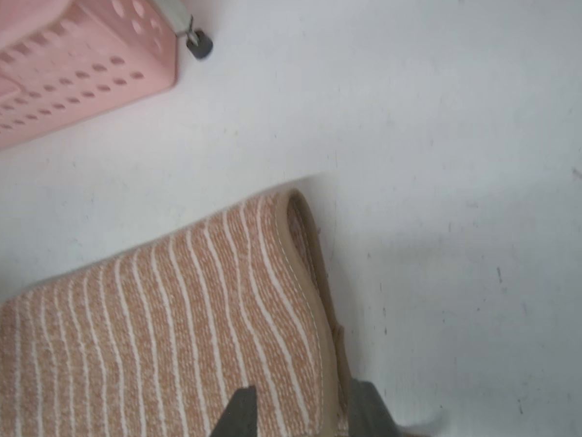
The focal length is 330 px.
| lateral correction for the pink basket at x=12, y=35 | Left. |
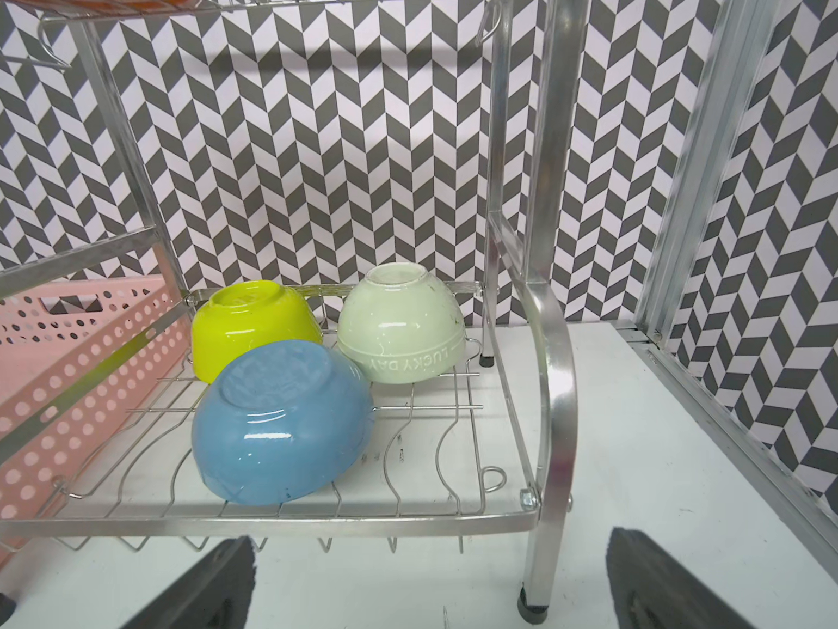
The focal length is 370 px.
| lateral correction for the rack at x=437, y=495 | Right. |
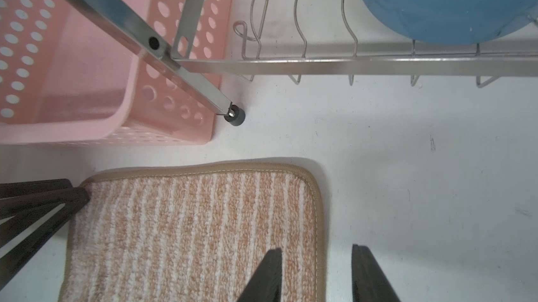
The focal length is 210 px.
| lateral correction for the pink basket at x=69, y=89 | Left. |
